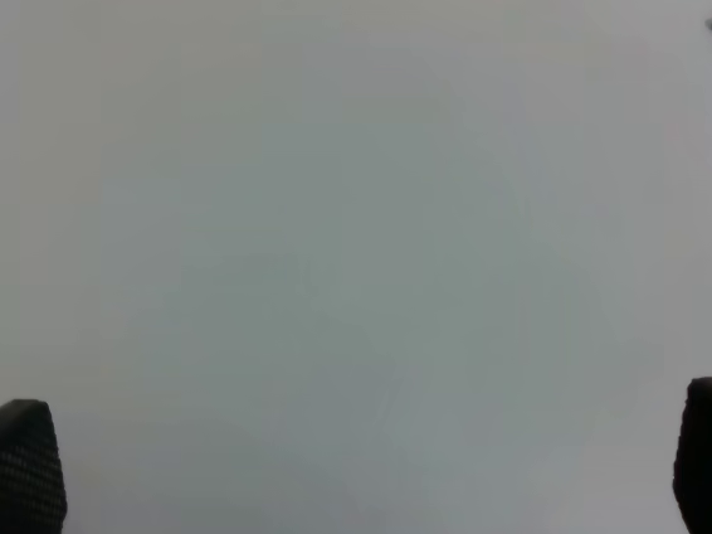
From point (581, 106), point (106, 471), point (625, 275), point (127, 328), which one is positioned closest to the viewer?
point (106, 471)

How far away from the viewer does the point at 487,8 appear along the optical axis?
0.550 metres

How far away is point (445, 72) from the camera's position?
51.3 centimetres

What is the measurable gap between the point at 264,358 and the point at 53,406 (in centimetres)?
10.3

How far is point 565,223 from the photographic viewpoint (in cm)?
45.6

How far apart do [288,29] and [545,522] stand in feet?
1.141

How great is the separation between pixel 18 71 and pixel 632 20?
418 millimetres

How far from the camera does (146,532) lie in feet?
1.127

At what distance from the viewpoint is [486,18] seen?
0.545 meters

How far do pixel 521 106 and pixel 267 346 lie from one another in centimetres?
23.7

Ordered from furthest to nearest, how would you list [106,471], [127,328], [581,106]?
[581,106] → [127,328] → [106,471]

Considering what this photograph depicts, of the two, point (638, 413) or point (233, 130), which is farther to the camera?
point (233, 130)

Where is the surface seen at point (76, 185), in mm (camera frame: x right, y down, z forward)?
(-159, -46, 437)

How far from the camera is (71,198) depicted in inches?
16.99

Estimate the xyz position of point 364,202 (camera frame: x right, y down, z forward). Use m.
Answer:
(0.005, -0.038, 0.450)

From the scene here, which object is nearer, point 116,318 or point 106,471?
point 106,471

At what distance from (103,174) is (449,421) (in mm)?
239

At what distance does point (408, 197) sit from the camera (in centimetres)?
45.6

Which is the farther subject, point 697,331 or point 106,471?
point 697,331

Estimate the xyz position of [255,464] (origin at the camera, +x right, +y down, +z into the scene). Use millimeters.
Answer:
(-47, 93, 364)

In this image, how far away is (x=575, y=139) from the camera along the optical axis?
49.2 centimetres

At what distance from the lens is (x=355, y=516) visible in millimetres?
356

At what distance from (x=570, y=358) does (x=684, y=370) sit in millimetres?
61
